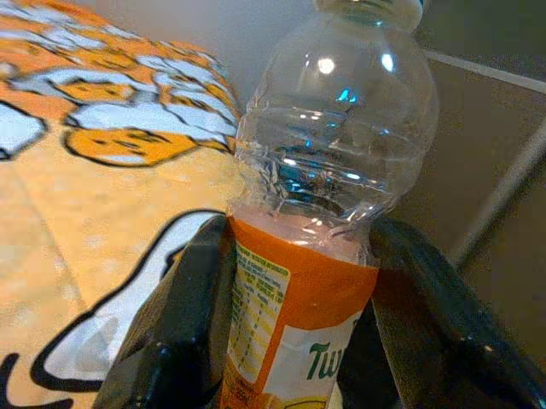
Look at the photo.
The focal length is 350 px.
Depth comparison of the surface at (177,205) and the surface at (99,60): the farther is the surface at (99,60).
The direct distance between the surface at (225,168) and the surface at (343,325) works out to 33.8 cm.
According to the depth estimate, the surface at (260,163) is 9.6 cm from the camera.
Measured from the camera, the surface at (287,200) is 9.1 cm away.
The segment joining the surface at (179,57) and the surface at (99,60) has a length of 24.6 cm.
